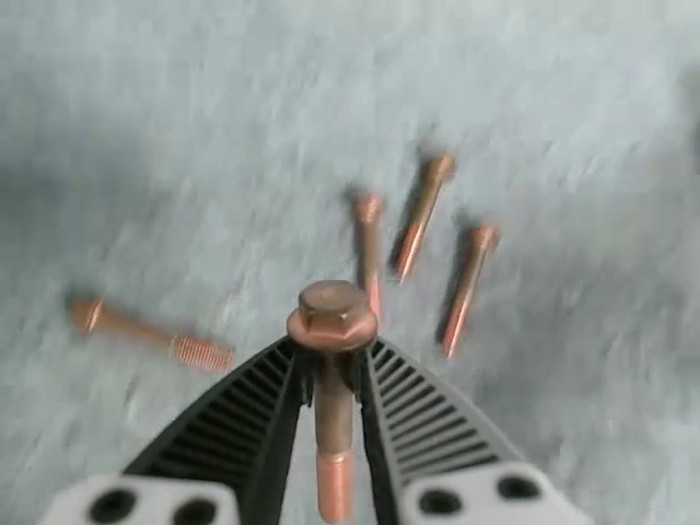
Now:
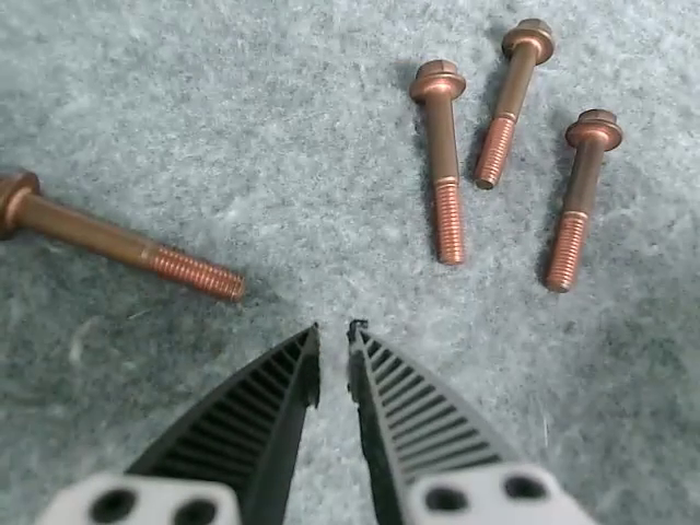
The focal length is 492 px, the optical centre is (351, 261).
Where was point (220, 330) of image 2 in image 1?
hidden
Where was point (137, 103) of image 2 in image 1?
[165, 231]
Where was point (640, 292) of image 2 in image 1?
[510, 347]
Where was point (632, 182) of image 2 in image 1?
[511, 269]
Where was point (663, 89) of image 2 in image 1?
[544, 191]
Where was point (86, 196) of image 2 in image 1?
[135, 303]
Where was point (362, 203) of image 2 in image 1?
hidden
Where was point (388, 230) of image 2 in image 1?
hidden
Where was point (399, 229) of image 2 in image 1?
hidden
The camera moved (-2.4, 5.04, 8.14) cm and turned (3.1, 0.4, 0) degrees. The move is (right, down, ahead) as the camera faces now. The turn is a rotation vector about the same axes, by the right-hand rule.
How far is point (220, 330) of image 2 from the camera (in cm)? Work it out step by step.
Match in image 1: hidden, so can't triangulate
Depth by eye ~ 14.9 cm
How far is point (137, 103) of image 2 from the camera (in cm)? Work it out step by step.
Match in image 1: (165, 231)
Lens distortion: small
With the camera's turn undone = (165, 231) rotated by (-3.1, -0.4, 0) degrees = (161, 258)
Parallax in y = 258 - 103 = 155 px
Pixels from centre = 258 - 261 = -3 px
Depth = (focal length * move down - pixels from centre * move ahead) / parallax = (492 * 5.04 - (-3) * 8.14) / 155 = (2479.68 - (-24.42)) / 155 = 2504.1 / 155 = 16.2 cm
